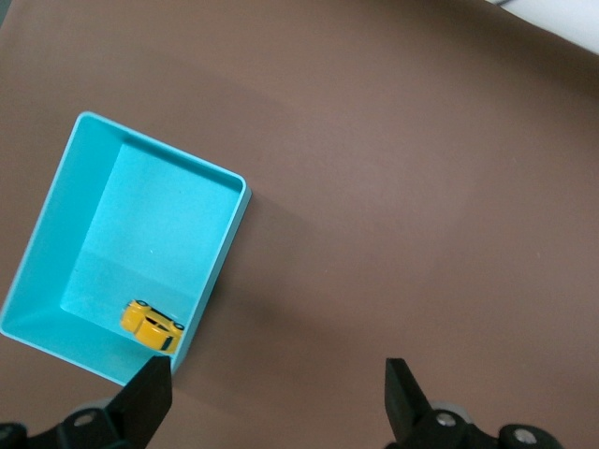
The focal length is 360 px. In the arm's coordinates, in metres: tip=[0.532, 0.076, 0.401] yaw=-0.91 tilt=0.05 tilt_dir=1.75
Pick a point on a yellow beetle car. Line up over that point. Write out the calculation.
Yellow beetle car: at (153, 327)
Going straight down, the gripper lands at: (309, 251)
Error right in the image ≈ -0.238 m
Error up in the image ≈ -0.107 m
Image right, in the arm's axes = (cos(yaw), sin(yaw)) = (cos(-0.91), sin(-0.91)) = (0.614, -0.790)
Image up, in the arm's axes = (-sin(yaw), cos(yaw)) = (0.790, 0.614)
Move = error right × image right + error up × image up = -0.238 × (0.614, -0.790) + (-0.107) × (0.790, 0.614) = (-0.231, 0.122) m
New position = tip + move = (0.532, 0.076) + (-0.231, 0.122) = (0.301, 0.198) m
Distance to move = √((-0.231)² + 0.122²) = 0.261 m
Already lined up (within 0.02 m)? 0.261 ≥ 0.02, so no
